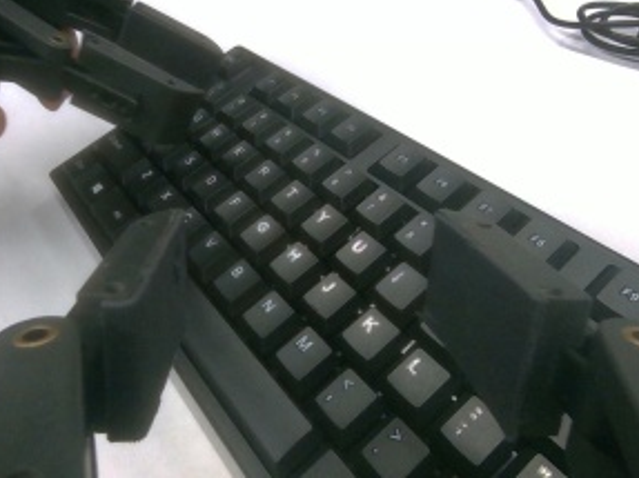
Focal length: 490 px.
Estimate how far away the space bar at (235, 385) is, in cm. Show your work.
True span ~ 1.7 cm
Opposite edges: (217, 399), (262, 366)
Span in the image = sqrt((262 - 217)**2 + (399 - 366)**2) = 56 px
Distance from the camera = focal length * true span / span in the image = 490 * 1.7 / 56 = 14.9 cm
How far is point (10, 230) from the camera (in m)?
0.25
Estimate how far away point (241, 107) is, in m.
0.23
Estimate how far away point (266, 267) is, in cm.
17.6
